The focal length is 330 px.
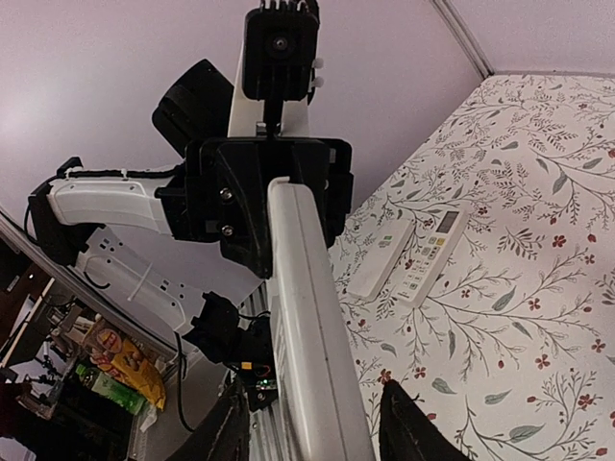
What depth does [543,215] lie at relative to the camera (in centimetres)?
32.0

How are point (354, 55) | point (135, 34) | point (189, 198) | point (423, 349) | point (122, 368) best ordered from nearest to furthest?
point (189, 198) < point (423, 349) < point (135, 34) < point (354, 55) < point (122, 368)

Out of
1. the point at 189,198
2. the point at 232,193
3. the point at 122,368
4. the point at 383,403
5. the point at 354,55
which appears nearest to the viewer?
the point at 383,403

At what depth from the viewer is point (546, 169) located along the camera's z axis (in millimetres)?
354

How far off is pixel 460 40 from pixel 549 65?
22.4 centimetres

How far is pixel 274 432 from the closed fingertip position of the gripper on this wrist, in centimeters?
38.2

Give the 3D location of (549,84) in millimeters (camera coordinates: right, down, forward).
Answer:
(429, -257, 438)

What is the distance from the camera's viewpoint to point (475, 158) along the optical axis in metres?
0.480

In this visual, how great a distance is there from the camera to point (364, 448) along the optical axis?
6.1cm

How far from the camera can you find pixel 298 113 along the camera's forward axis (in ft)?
0.608

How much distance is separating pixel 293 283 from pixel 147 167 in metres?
0.588

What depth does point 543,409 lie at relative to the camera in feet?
0.645

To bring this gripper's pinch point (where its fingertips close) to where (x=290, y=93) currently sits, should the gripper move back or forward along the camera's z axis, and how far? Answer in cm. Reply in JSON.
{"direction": "forward", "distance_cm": 7.2}

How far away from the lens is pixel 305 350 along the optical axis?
3.04 inches

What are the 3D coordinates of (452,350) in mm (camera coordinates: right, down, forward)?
(150, 128, 307)

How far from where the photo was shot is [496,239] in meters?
0.356

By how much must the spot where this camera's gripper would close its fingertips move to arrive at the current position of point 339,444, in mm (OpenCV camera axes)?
(5, -5, -32)

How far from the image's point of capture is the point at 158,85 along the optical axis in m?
0.527

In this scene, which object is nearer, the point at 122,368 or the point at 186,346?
the point at 122,368

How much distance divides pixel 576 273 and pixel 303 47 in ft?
1.036

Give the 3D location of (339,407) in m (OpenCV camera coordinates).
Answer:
(0.007, 0.041, 0.068)

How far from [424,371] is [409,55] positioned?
2.009 ft

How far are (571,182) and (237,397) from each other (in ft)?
1.384

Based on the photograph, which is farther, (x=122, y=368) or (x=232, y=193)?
(x=122, y=368)

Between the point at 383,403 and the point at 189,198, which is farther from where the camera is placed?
the point at 189,198

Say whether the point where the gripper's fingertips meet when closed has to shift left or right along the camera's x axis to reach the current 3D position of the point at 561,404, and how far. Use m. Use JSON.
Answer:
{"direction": "right", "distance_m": 0.206}

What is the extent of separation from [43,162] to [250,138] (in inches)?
24.17
